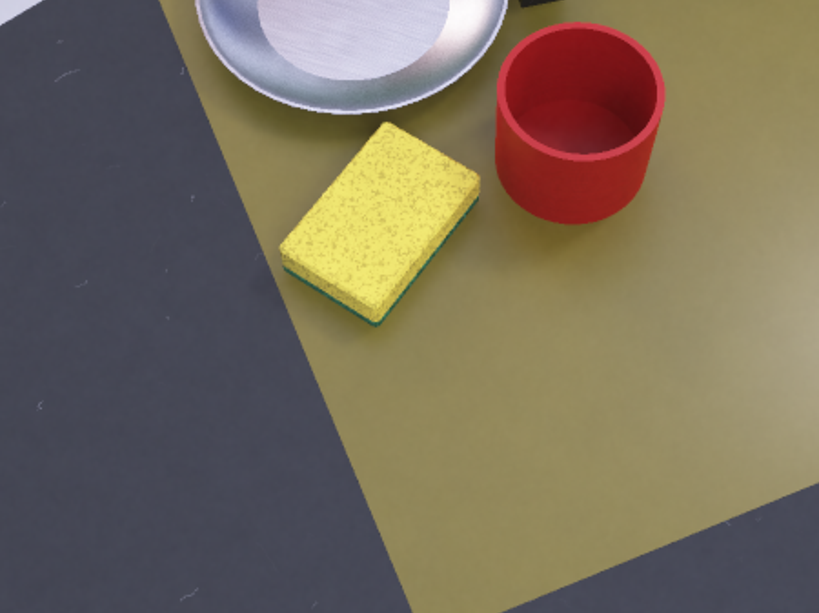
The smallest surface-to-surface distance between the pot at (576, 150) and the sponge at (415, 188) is 17 mm.
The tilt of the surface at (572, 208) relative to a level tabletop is 89°.
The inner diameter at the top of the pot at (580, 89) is 92 mm.
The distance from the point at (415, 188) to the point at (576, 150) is 116 mm.
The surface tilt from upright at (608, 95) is 1°.
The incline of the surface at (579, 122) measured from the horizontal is 0°.
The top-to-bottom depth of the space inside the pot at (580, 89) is 74 mm.
